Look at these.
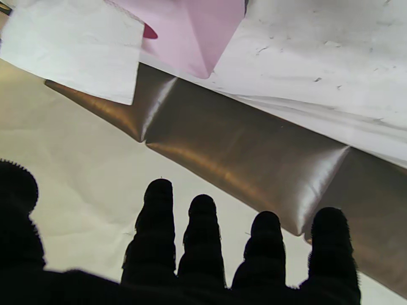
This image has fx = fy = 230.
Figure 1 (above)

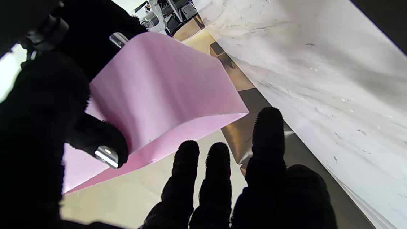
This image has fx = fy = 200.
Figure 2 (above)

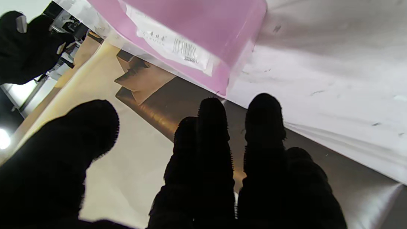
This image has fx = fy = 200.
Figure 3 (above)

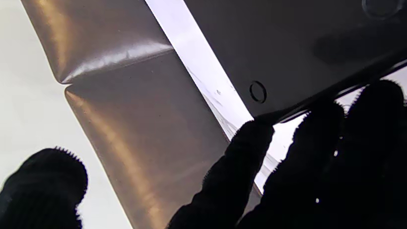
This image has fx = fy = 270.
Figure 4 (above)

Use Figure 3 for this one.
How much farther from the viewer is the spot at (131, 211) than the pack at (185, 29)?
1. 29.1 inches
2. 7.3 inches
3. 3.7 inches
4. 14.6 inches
4.
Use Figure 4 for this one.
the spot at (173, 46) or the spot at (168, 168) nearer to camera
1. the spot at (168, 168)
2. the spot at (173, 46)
1.
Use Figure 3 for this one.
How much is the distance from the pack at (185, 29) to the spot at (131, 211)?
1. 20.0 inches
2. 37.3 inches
1.
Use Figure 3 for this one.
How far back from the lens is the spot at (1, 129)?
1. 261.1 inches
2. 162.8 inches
2.
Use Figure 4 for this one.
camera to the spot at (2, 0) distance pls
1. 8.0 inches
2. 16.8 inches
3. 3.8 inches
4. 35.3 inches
2.
